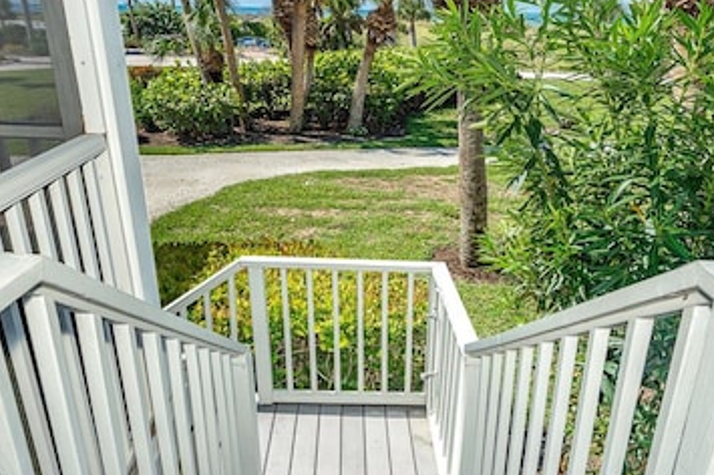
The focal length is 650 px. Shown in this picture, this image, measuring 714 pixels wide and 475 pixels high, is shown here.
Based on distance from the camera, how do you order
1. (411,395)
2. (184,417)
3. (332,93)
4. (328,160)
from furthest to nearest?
(332,93) > (328,160) > (411,395) > (184,417)

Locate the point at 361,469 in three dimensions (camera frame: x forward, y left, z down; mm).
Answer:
(3339, -25, 1227)

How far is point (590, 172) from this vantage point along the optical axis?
5.79ft

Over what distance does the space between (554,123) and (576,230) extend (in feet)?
0.99

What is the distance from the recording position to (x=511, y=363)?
1.81 meters

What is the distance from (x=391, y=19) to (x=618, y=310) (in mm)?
11943

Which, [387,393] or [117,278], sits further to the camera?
[387,393]

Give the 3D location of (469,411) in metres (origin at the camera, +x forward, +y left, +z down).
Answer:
(2.51, -0.45, 0.69)

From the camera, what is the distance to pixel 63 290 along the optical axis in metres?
0.92

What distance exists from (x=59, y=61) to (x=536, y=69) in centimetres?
137

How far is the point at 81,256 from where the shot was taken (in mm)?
1992

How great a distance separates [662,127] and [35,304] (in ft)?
4.99

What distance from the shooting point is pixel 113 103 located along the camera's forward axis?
6.96 feet

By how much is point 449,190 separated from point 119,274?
304 inches

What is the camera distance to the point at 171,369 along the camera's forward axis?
1.58 meters

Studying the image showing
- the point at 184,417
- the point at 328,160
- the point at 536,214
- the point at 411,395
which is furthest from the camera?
the point at 328,160

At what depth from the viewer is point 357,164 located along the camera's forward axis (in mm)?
11443

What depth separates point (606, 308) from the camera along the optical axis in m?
1.11

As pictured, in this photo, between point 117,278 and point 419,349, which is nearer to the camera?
point 117,278

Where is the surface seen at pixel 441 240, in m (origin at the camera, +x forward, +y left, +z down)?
(7.44, -0.98, 0.04)

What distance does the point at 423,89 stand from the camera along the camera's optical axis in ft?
6.53

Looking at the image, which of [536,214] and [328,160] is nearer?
[536,214]

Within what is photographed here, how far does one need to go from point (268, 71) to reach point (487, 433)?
13.7 m
